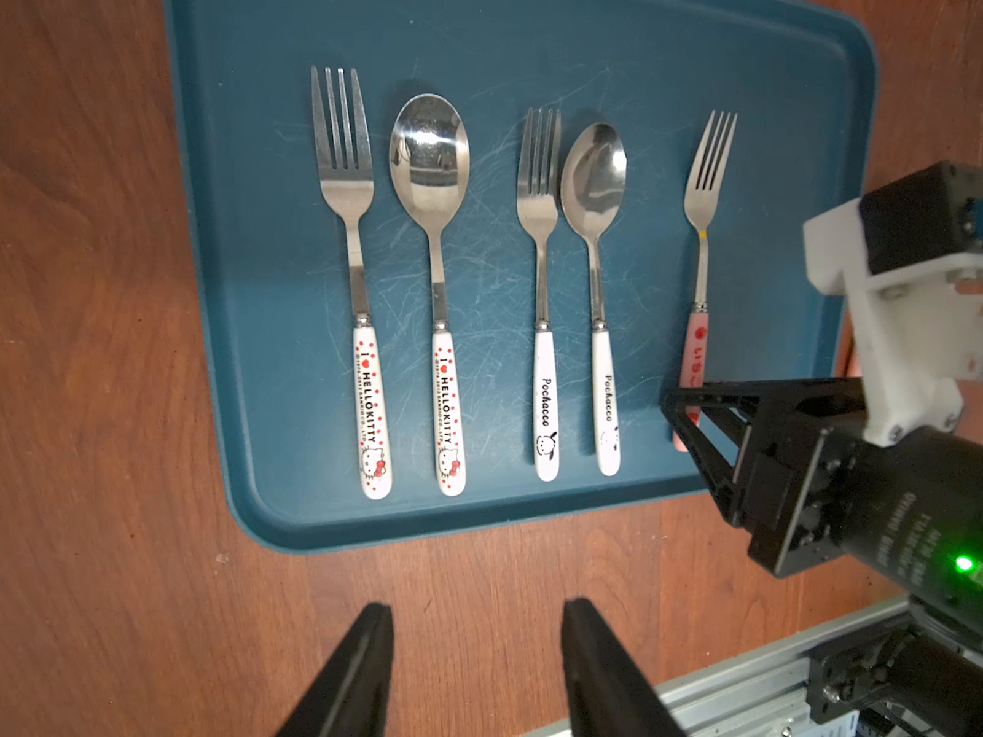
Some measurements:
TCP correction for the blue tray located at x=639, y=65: Right by 82 mm and up by 125 mm
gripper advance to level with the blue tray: 200 mm
